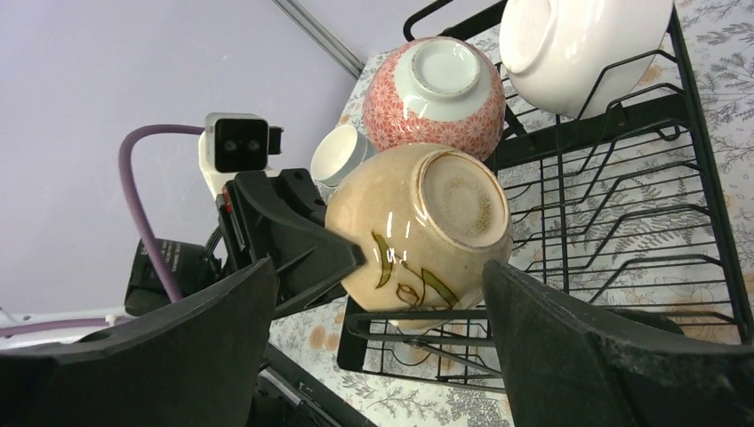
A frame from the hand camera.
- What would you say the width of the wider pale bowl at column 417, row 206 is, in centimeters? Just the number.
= 10.2
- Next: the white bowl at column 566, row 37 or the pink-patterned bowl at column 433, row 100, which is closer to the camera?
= white bowl
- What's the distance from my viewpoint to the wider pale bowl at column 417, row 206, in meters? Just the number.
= 0.193
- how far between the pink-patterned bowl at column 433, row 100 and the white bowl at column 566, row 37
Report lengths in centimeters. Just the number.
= 8.7
